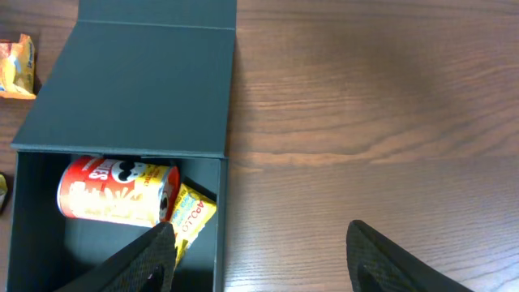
Operator: Would a 3 centimetres slot accommodate the red can widthwise?
Robot: no
Operator: Next: the yellow snack packet or the red can, which is closer to the camera? Reply in plain English.
Robot: The red can, it seems.
